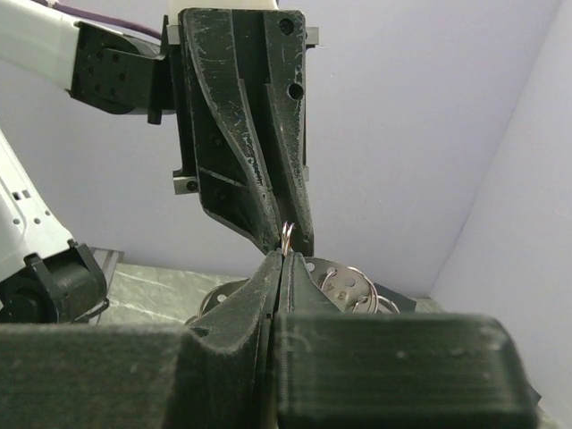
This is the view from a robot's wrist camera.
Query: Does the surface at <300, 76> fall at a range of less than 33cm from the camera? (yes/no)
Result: Yes
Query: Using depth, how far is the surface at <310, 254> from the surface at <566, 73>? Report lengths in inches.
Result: 31.4in
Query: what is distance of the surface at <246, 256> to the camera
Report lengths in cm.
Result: 77.4cm
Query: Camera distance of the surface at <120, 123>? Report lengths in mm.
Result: 629mm
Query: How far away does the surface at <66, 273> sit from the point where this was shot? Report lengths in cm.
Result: 39.1cm
